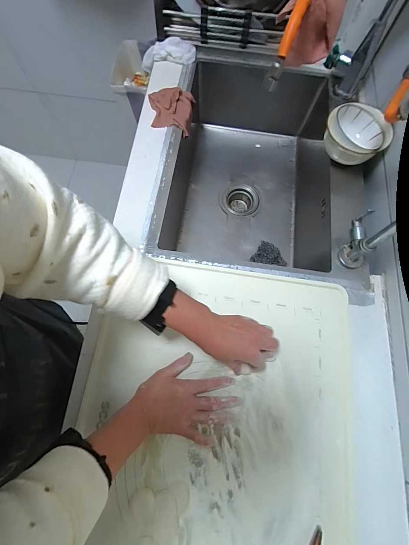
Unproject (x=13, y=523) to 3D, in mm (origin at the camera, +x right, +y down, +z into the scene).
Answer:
(-159, 209, 218)

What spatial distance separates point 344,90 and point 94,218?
703mm

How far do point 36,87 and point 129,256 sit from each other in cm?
124.5

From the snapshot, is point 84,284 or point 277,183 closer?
point 84,284

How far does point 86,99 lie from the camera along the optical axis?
1.150 meters

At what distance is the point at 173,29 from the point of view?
651 mm

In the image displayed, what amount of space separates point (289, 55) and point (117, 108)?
980 mm

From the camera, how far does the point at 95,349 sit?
1.515 feet

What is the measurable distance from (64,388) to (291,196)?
2.454ft

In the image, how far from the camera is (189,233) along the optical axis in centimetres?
74.6

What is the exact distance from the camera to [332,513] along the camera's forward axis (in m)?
0.387

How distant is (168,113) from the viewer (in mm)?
624

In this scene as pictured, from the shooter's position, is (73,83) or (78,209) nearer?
(78,209)

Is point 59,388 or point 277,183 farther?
point 277,183

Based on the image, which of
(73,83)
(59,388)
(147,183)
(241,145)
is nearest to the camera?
(59,388)

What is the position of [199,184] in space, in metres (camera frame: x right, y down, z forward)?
(-0.014, -0.270, 0.800)

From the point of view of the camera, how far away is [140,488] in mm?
399

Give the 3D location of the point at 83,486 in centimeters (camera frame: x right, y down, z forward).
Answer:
(-11.8, 20.8, 25.3)

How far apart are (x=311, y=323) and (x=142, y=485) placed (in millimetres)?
384

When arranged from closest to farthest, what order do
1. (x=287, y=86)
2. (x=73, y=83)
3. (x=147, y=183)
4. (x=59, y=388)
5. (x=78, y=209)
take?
(x=78, y=209)
(x=59, y=388)
(x=147, y=183)
(x=287, y=86)
(x=73, y=83)

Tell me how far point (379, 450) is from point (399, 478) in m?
0.043

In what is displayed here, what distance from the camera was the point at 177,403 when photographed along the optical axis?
0.410 meters

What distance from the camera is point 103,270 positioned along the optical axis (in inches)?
11.84
